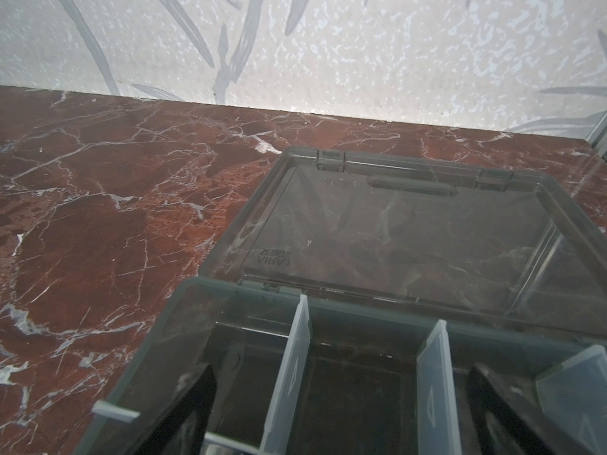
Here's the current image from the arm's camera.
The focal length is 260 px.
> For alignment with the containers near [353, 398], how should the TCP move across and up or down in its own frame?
0.8 centimeters right and 6.3 centimeters down
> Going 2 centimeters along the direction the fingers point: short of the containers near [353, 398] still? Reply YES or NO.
YES
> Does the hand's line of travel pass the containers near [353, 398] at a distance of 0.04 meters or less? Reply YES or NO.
NO
